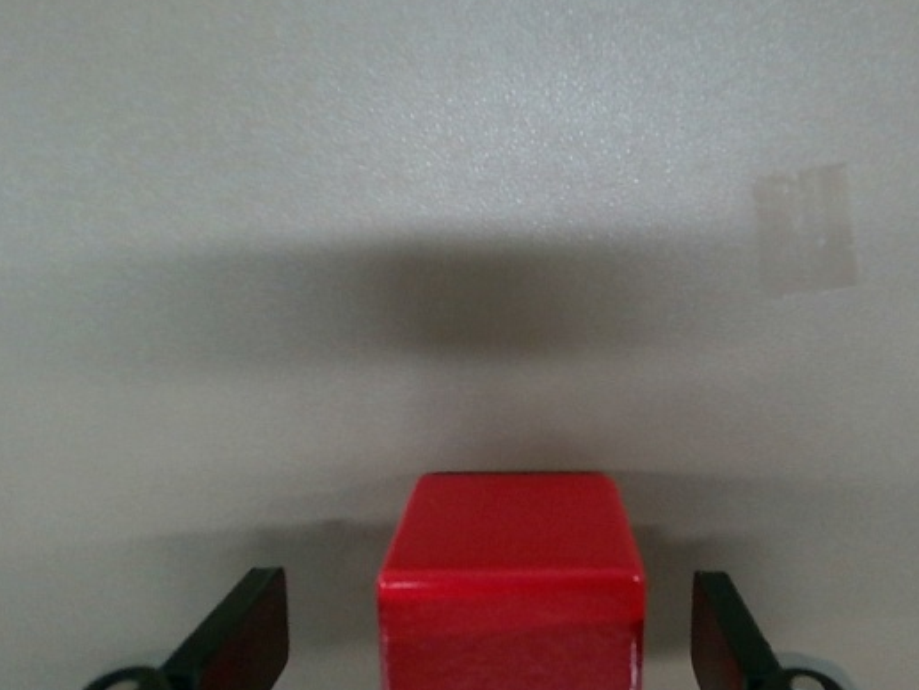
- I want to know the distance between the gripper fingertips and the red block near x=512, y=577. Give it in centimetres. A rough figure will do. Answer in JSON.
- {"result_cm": 4}
